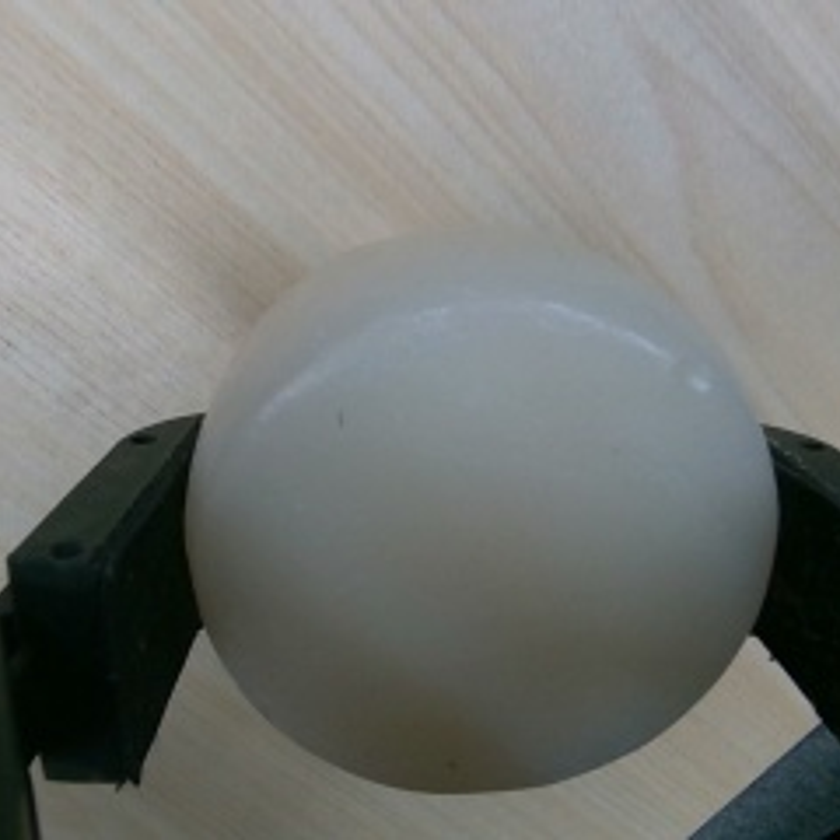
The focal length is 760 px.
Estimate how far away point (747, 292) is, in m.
0.152
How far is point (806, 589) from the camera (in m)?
0.081
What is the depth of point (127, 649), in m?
0.070
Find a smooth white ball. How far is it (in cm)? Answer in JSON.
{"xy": [484, 484], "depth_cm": 7.5}
